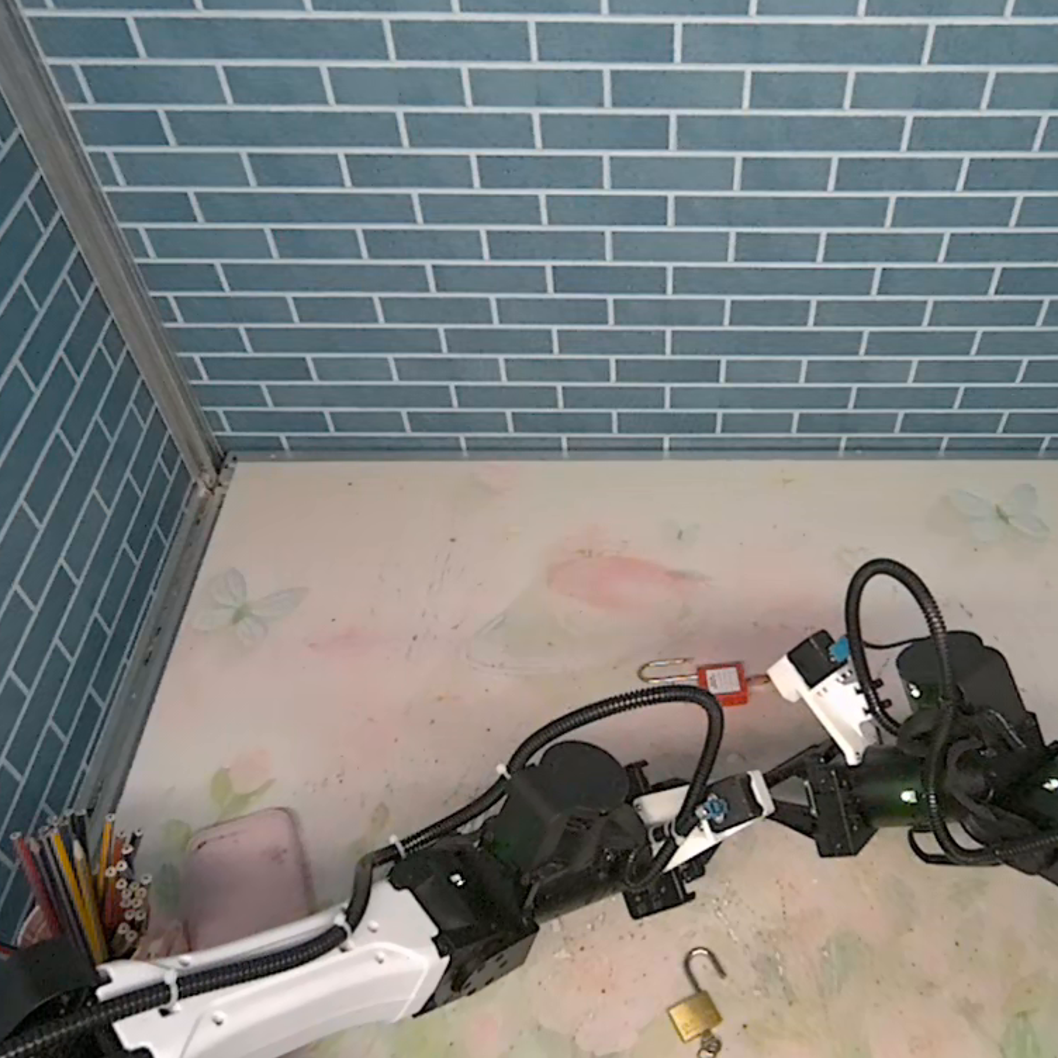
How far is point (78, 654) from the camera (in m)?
1.005
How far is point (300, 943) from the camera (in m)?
0.525
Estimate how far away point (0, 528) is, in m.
0.884
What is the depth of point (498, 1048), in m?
0.821
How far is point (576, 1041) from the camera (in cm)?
82.1
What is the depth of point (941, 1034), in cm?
83.1
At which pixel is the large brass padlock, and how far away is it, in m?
(697, 1017), 0.842 m
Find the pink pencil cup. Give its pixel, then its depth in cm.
(82, 863), 76.5 cm
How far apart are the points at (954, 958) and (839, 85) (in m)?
0.765
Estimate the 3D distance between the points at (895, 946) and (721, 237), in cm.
68.5
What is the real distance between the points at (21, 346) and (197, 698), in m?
0.365
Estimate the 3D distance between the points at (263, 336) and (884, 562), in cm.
79.8
